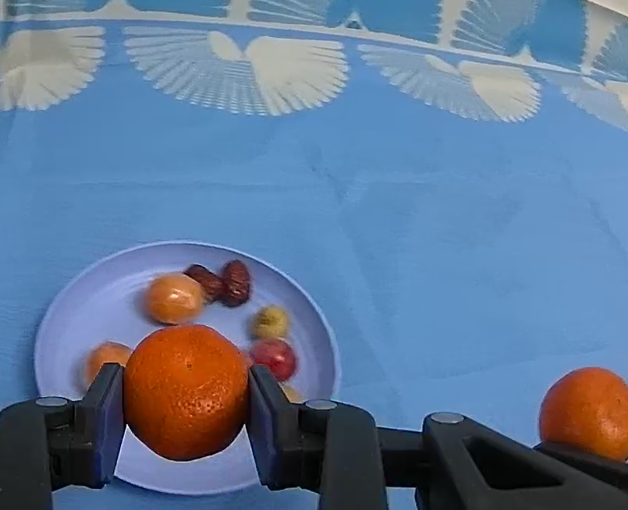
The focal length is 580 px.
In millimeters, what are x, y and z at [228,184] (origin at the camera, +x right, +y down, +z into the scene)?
(-80, -66, 536)

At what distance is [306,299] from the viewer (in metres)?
0.425

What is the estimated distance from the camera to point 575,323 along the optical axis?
500 mm

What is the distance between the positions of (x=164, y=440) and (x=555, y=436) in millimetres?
123

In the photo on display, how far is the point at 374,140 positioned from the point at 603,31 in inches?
21.90

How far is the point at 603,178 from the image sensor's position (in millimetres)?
676

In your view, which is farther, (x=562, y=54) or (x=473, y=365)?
(x=562, y=54)

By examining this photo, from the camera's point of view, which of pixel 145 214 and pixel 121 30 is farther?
pixel 121 30

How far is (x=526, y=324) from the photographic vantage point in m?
0.488

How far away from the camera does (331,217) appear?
53.2 cm

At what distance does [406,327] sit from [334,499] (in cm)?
39.3

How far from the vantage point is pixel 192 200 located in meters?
0.510

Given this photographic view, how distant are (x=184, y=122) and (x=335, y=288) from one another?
249 mm

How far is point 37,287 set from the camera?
398mm

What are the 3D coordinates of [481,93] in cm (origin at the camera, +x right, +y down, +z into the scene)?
(23.5, -21.3, 74.8)

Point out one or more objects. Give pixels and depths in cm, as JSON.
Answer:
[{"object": "yellowish small fruit", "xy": [271, 321], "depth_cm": 40.9}, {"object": "blue patterned cloth", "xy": [480, 247], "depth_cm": 54.3}, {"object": "light blue plate", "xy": [66, 333], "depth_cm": 36.8}]

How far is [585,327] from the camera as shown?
0.499 meters

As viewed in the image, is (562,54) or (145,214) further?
(562,54)
